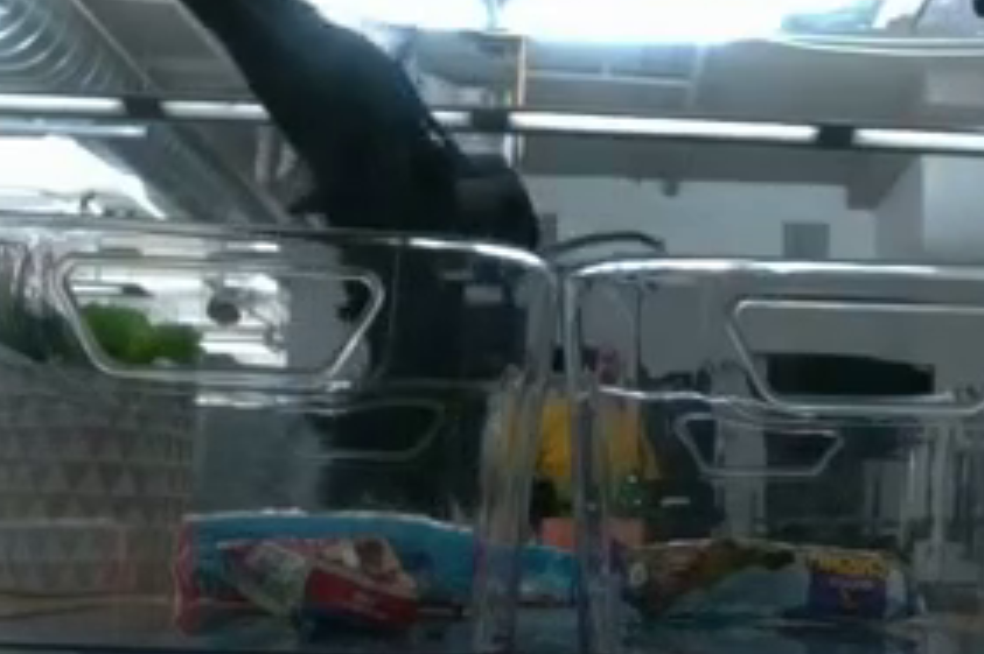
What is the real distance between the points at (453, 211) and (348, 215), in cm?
6.8
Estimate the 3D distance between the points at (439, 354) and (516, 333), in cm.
4.6
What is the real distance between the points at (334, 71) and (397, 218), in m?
0.086
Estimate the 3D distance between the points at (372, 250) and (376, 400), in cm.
11.0
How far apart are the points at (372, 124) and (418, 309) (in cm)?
10.7
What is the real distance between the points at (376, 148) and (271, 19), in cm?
8.6
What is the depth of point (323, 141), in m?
0.654
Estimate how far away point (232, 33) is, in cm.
62.0
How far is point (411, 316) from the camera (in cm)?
65.3
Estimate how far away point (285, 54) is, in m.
0.621
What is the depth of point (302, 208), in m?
0.653
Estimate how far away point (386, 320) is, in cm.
65.2
